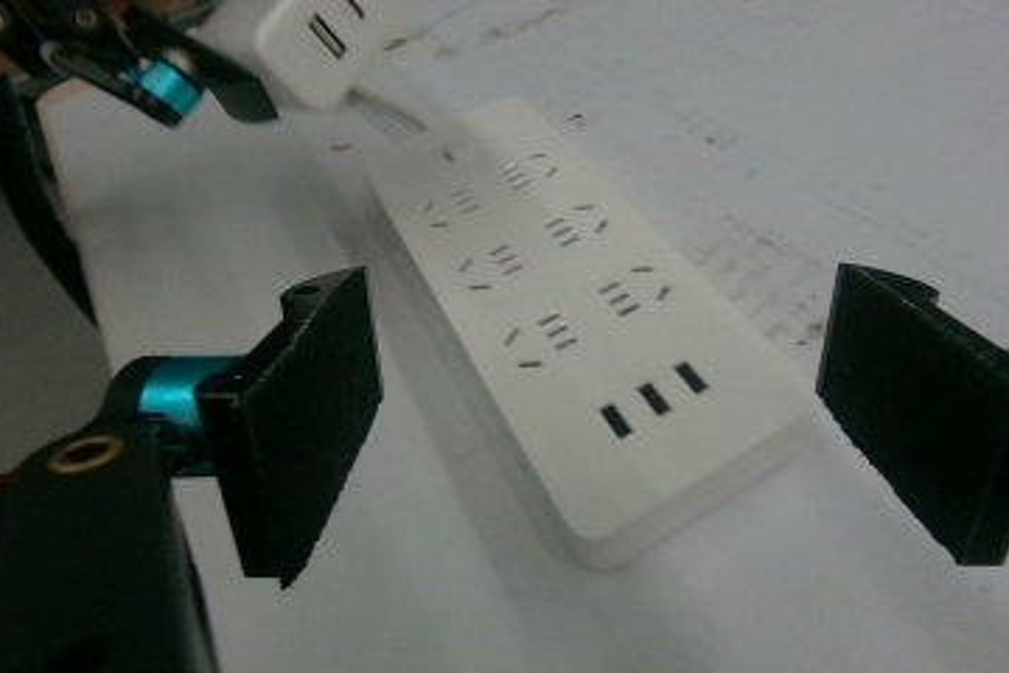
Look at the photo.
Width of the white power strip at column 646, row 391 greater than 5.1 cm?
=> Yes.
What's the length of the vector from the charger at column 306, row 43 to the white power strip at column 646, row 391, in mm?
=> Measured in 3D, the distance from the charger at column 306, row 43 to the white power strip at column 646, row 391 is 157 mm.
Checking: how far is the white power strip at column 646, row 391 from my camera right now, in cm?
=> Relative to the camera, the white power strip at column 646, row 391 sits at a depth of 19.2 cm.
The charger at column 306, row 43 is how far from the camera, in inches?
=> The depth of the charger at column 306, row 43 is 7.8 in.
